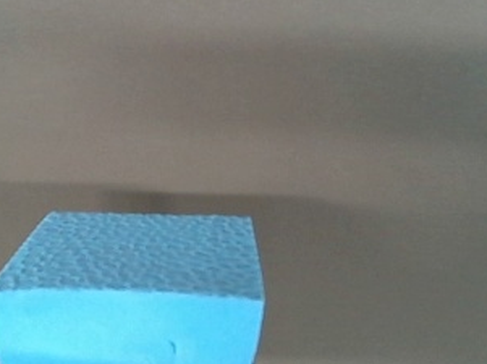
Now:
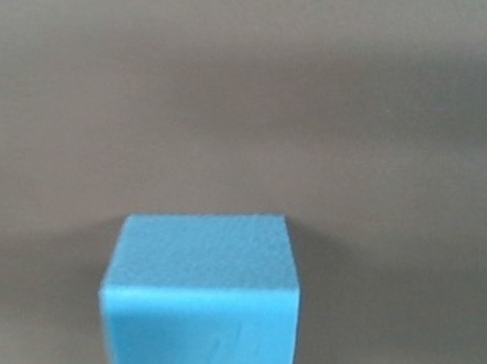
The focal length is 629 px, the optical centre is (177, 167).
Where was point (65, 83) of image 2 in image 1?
out of view
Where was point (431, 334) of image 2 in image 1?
[371, 242]
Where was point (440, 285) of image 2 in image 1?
[383, 188]
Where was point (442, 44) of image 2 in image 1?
out of view
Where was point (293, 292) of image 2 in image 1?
moved
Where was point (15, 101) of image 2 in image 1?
out of view
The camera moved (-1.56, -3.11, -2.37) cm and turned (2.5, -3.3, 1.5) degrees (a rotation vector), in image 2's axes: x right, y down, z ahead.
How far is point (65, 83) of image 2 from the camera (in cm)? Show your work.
In image 1: out of view, so can't triangulate
Depth: about 23.1 cm
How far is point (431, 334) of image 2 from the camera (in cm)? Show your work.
In image 1: (371, 242)
Lens distortion: small
Corrected for the turn = (371, 242) rotated by (-2.5, 3.3, -1.5) degrees = (415, 266)
Parallax in y = 266 - 334 = -68 px
Pixels from centre = 266 - 167 = 99 px
Depth = (focal length * move down - pixels from centre * move ahead) / parallax = (629 * (-3.11) - 99 * (-2.37)) / (-68) = (-1956.19 - (-234.63)) / (-68) = -1721.56 / (-68) = 25.3 cm
